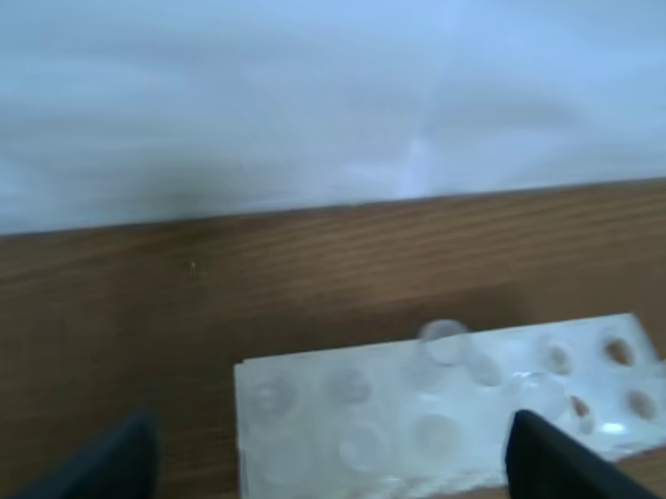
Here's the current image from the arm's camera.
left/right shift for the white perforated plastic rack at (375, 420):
right 0.015 m
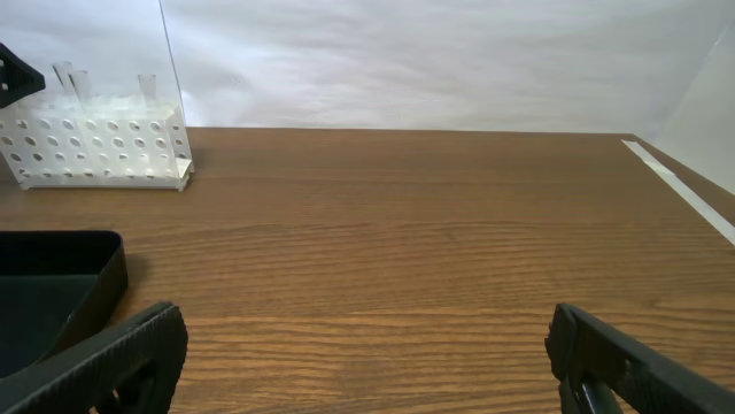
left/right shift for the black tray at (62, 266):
left 0.267 m
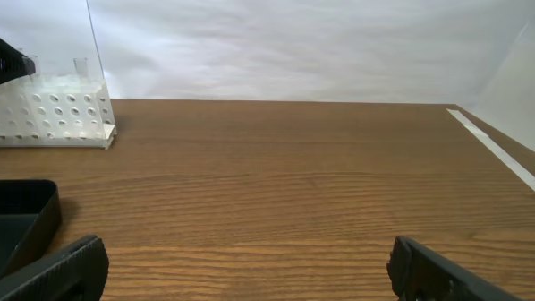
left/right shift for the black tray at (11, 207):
left 0.266 m
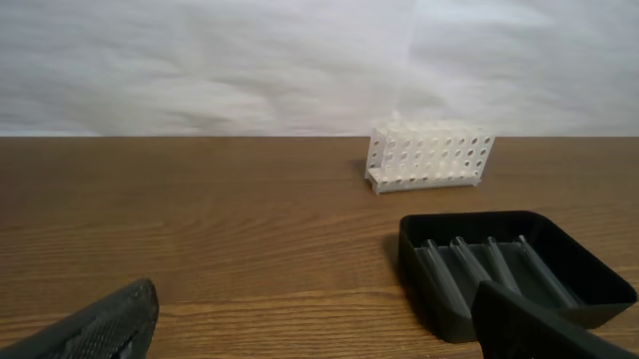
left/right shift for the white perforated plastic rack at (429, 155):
right 0.160 m
